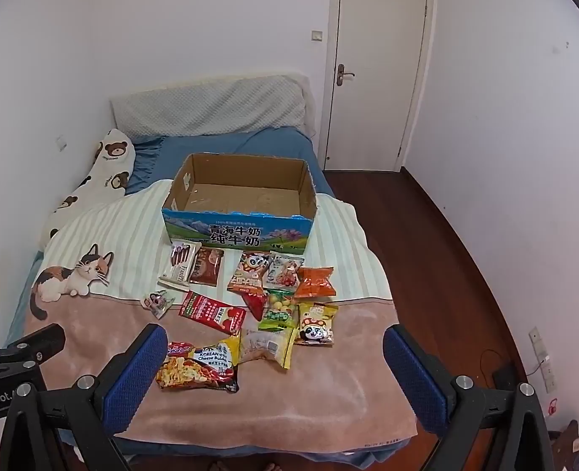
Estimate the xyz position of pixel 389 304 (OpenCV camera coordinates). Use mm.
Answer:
(226, 152, 539)

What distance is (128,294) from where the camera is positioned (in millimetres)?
496

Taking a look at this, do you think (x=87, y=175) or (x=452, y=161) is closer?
(x=87, y=175)

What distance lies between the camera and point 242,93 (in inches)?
70.27

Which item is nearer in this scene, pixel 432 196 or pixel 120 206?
pixel 120 206

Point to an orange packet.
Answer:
[316,281]

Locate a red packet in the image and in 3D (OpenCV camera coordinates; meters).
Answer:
(212, 313), at (-0.157, 0.158, 0.497)

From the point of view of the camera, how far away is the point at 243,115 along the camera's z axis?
1.894 metres

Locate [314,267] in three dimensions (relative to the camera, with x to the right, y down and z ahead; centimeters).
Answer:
(5.8, 7.4, 59.3)

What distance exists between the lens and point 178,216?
521mm

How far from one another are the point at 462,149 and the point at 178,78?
2280mm

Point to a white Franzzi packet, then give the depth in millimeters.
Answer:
[180,265], 542 millimeters

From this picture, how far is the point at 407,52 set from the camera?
167.2 cm

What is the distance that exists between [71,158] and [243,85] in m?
1.349

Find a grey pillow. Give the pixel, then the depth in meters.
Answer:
(210, 106), 1.805 meters

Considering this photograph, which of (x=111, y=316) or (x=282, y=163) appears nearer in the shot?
(x=111, y=316)

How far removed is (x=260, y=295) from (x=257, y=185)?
1.270ft

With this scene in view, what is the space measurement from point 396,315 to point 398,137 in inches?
89.14

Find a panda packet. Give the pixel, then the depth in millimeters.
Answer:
(316,323), 478 millimeters

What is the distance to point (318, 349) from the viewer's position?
1.492ft

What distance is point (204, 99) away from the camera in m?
1.763

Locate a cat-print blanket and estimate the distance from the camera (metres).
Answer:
(318, 386), 0.396 metres

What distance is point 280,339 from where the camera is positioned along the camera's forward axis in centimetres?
43.9
